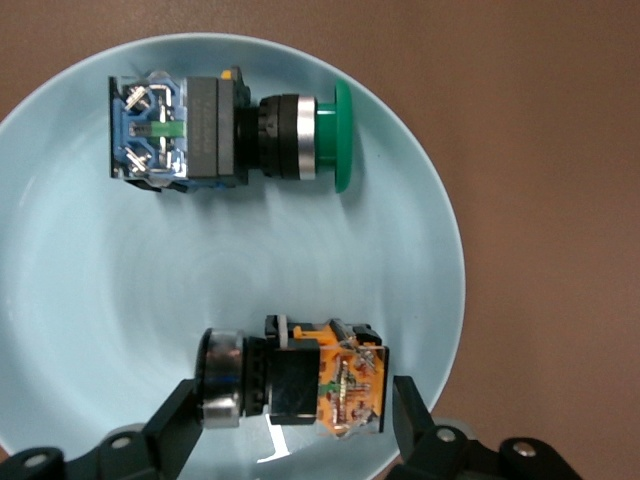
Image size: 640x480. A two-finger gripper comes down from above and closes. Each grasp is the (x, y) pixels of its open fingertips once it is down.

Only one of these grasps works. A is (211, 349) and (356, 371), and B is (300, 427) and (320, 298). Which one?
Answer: B

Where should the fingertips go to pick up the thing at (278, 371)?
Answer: [[280, 288], [290, 429]]

